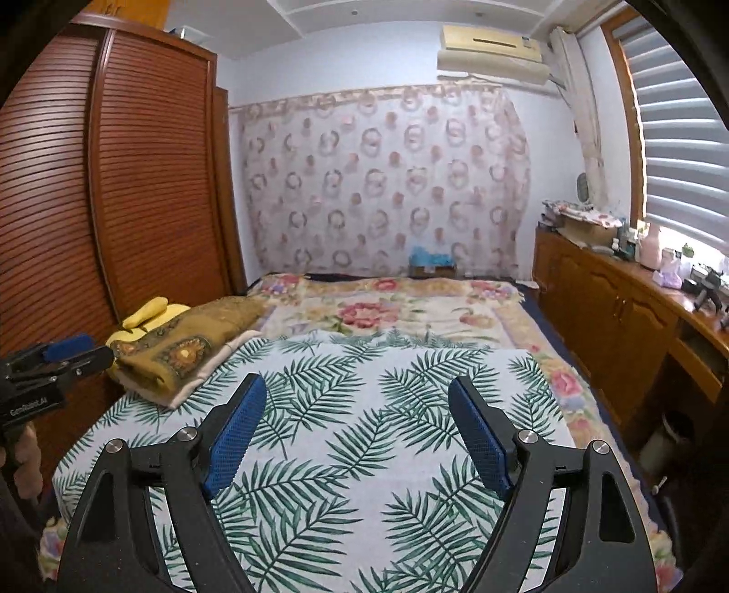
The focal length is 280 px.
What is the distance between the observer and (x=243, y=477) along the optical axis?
24.4 centimetres

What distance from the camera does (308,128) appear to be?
1.845 m

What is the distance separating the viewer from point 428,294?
1.344 metres

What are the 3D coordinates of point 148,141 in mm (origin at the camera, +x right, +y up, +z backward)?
(-815, 629, -736)

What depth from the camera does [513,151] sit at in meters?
1.632

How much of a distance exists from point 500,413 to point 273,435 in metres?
0.292

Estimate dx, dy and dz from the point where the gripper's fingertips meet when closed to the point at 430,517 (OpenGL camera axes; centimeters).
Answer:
(6.8, -16.6, -7.2)

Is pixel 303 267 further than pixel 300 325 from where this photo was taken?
Yes

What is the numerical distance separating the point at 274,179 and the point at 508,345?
2.012 m

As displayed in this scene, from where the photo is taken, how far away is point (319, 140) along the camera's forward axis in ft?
6.147

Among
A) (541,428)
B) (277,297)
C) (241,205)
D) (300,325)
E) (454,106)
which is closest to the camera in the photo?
(541,428)

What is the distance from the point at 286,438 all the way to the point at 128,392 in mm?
328

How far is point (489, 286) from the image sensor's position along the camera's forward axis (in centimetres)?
138.2

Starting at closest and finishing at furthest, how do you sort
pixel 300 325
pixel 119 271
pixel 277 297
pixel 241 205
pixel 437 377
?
1. pixel 437 377
2. pixel 119 271
3. pixel 300 325
4. pixel 277 297
5. pixel 241 205

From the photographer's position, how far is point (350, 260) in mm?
2210

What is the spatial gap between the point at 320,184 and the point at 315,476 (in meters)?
2.080

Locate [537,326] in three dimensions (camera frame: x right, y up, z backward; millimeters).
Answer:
(747, -101, -989)

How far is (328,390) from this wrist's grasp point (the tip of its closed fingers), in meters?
0.267

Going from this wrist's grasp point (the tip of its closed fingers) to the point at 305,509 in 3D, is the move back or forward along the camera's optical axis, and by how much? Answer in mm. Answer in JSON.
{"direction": "forward", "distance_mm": 87}

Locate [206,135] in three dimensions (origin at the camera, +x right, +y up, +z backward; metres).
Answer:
(-0.746, 0.827, -1.070)

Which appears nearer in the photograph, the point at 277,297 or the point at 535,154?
the point at 277,297

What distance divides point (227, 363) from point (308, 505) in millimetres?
306

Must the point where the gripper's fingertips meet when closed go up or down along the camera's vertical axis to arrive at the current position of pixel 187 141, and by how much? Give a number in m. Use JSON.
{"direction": "up", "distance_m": 0.769}

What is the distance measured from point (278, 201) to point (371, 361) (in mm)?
2018

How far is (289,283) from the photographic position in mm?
1509

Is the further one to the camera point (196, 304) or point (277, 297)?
point (277, 297)

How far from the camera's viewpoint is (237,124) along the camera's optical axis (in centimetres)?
187.6
